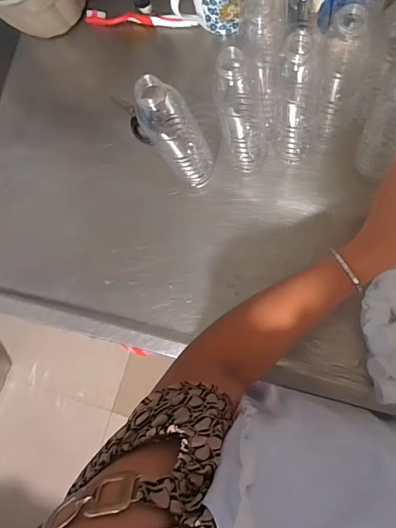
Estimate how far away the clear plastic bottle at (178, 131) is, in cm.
50.0
